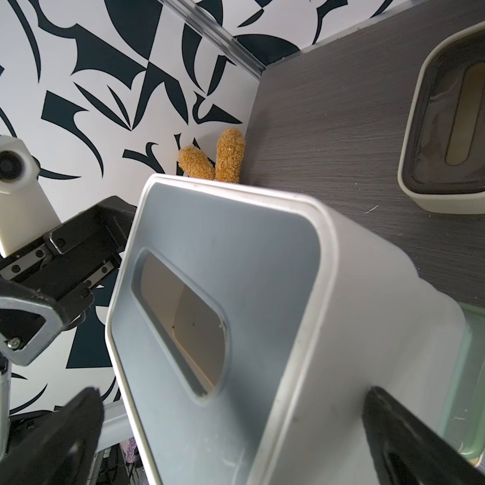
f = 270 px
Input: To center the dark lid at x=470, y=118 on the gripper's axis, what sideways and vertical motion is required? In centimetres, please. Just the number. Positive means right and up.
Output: [26.4, 7.0]
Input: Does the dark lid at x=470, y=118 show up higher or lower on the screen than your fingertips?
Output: higher
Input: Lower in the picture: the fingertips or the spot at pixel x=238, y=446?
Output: the spot at pixel x=238, y=446
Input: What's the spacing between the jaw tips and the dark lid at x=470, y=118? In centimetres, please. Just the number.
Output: 38.9
